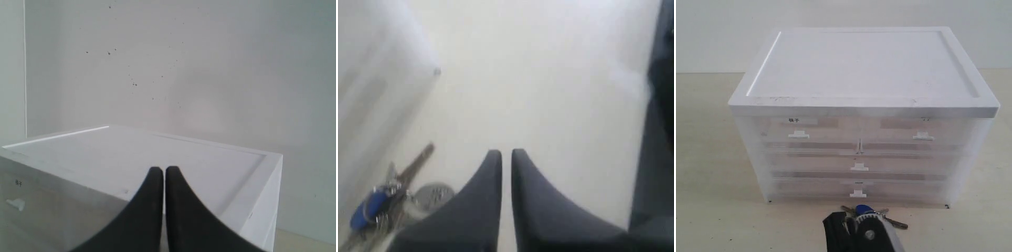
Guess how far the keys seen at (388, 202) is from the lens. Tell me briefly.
The keys seen at (388, 202) sits about 23.2cm away.
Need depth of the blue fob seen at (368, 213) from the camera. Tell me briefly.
The blue fob seen at (368, 213) sits about 23.2cm away.
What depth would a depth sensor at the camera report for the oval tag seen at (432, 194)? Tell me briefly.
Depth: 23.0cm.
